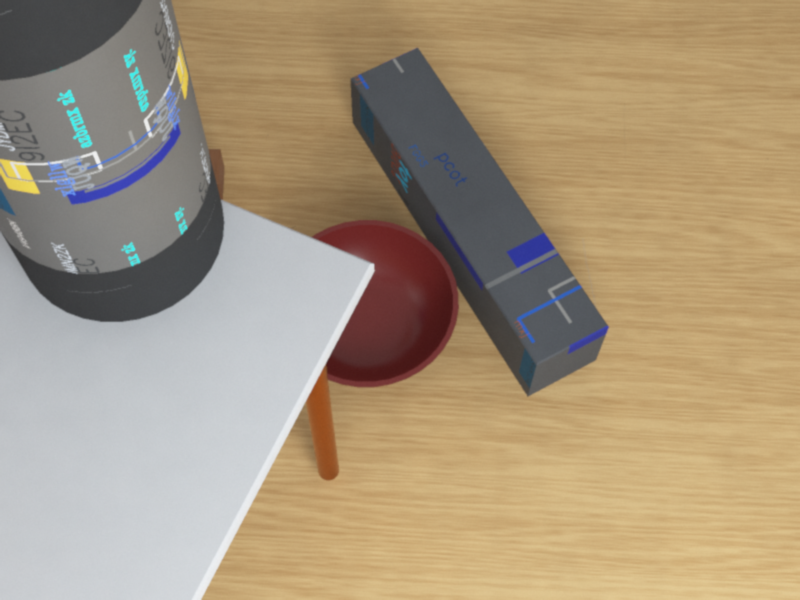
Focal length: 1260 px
Along the camera's viewing axis, the surface at x=424, y=173 is 66.8 centimeters out.
The bowl at x=392, y=305 has a depth from the camera of 68.2 centimeters.
The surface at x=73, y=305 is at a depth of 44.3 centimeters.
The surface at x=96, y=354 is at a depth of 44.6 centimeters.
